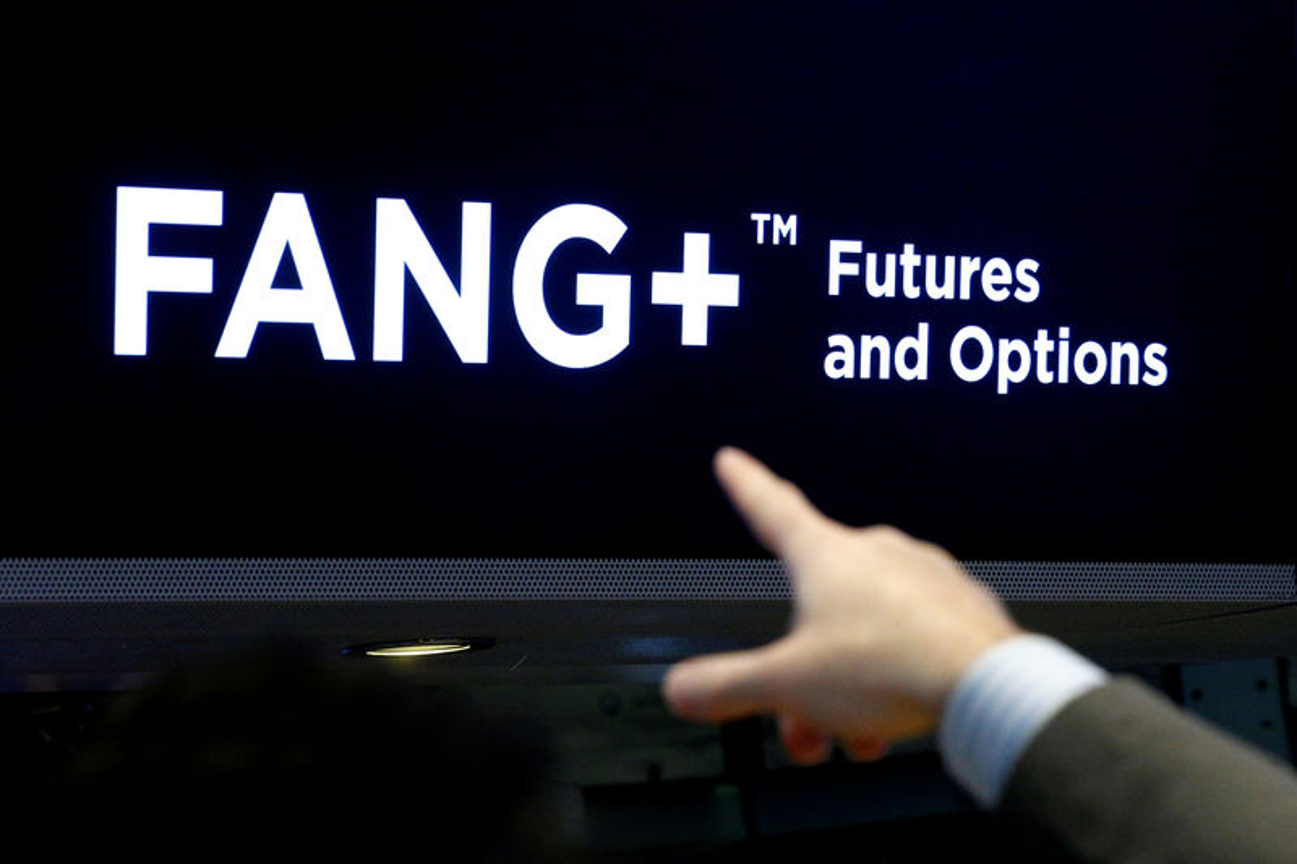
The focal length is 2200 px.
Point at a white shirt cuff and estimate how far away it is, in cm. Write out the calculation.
Pixel: (1007, 709)
Edge pixels: (952, 775), (1062, 644)
Apparent size = √((1062 − 952)² + (775 − 644)²) = 171 px
Physical size ≈ 7.5 cm
Distance from the camera = focal length × physical size ÷ apparent size = 2200 × 7.5 ÷ 171 = 96.5 cm
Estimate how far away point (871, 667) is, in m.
1.00
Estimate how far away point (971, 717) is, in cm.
96.5
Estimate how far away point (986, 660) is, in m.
0.97
